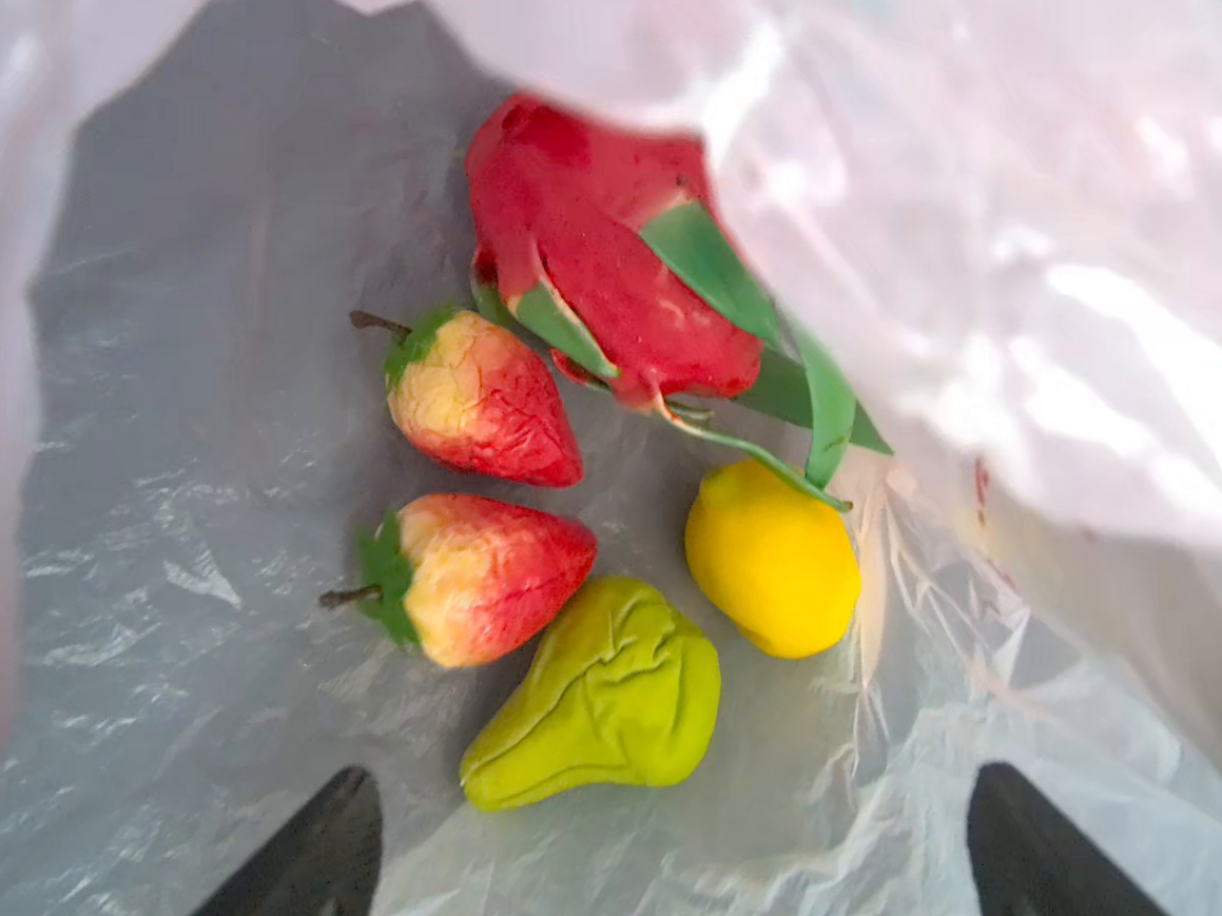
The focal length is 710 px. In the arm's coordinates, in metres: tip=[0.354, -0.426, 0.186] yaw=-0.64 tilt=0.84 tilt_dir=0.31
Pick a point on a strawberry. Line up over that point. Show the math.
Strawberry: at (477, 567)
Spot straight below the gripper: (386, 673)
Gap right in the image ≈ 0.012 m
Gap up in the image ≈ 0.031 m
Image right, in the arm's axes = (cos(yaw), sin(yaw)) = (cos(-0.64), sin(-0.64)) = (0.802, -0.597)
Image up, in the arm's axes = (-sin(yaw), cos(yaw)) = (0.597, 0.802)
Move = gap right × image right + gap up × image up = 0.012 × (0.802, -0.597) + 0.031 × (0.597, 0.802) = (0.028, 0.018) m
Target = tip + move = (0.354, -0.426) + (0.028, 0.018) = (0.382, -0.408) m
Distance to move = √(0.028² + 0.018²) = 0.033 m
Lined up to begin with (within 0.02 m)? 0.033 ≥ 0.02, so no
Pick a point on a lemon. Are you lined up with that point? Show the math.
Lemon: at (772, 562)
Spot straight below the gripper: (386, 673)
Gap right in the image ≈ 0.122 m
Gap up in the image ≈ 0.032 m
Image right, in the arm's axes = (cos(yaw), sin(yaw)) = (cos(-0.64), sin(-0.64)) = (0.802, -0.597)
Image up, in the arm's axes = (-sin(yaw), cos(yaw)) = (0.597, 0.802)
Move = gap right × image right + gap up × image up = 0.122 × (0.802, -0.597) + 0.032 × (0.597, 0.802) = (0.117, -0.047) m
Target = tip + move = (0.354, -0.426) + (0.117, -0.047) = (0.471, -0.473) m
Distance to move = √(0.117² + (-0.047)²) = 0.126 m
Lined up (within 0.02 m)? 0.126 ≥ 0.02, so no
